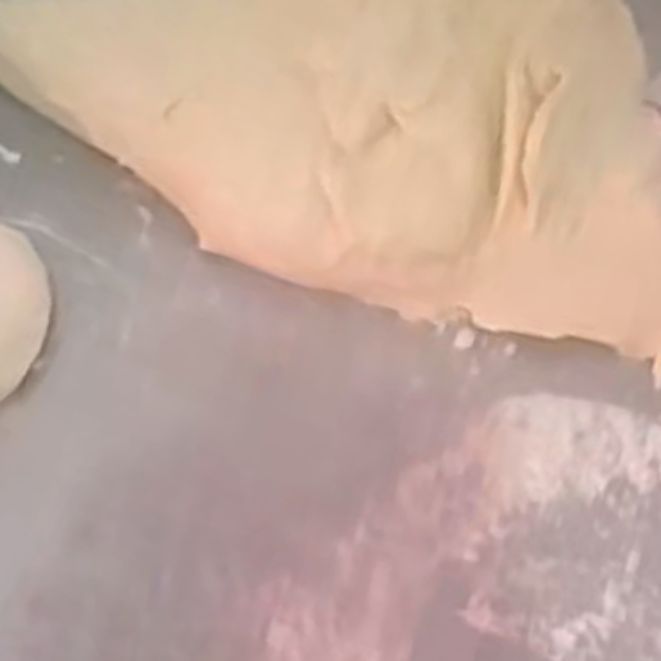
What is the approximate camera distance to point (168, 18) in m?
0.599

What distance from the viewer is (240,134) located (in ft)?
1.910

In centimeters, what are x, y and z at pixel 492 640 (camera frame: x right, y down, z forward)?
(6.9, 13.2, 53.2)

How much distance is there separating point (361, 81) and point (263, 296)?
108mm

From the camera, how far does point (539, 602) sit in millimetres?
541

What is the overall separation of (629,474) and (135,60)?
0.983ft

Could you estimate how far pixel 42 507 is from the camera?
1.779 feet

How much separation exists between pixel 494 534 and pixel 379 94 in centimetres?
20.4

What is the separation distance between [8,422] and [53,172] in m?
0.136

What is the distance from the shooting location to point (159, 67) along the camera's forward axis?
0.591 m

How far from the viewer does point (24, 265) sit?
0.554 meters

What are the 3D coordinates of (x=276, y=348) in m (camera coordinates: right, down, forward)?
(-0.025, 0.008, 0.579)

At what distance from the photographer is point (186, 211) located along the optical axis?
59.3 cm

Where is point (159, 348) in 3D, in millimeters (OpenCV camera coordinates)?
(-79, 8, 575)

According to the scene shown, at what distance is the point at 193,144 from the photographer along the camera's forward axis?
1.923 feet

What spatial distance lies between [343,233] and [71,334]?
13.4 cm

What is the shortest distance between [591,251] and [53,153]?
26.6 centimetres

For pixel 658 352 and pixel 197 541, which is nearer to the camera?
pixel 197 541

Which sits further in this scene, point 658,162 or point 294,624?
point 658,162

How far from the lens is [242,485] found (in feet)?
1.798
